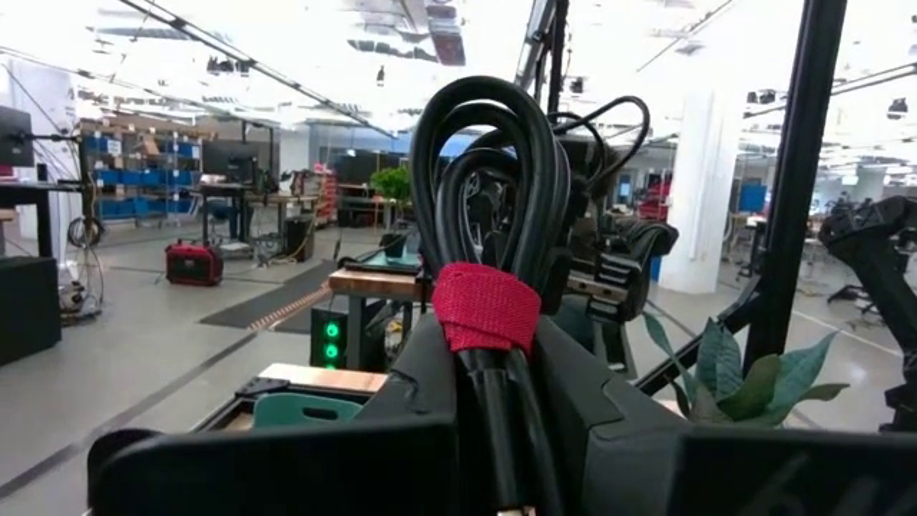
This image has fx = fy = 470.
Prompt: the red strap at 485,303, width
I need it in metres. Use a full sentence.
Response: From the image, the width of the red strap at 485,303 is estimated at 0.022m.

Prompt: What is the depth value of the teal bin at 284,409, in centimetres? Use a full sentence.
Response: From the lens, the teal bin at 284,409 is about 56.6cm away.

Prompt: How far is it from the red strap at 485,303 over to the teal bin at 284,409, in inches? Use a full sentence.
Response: A straight line from the red strap at 485,303 to the teal bin at 284,409 would be 21.6in long.

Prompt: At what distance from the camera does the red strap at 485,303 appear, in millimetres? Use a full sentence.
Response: Along the camera's viewing axis, the red strap at 485,303 is 94mm out.

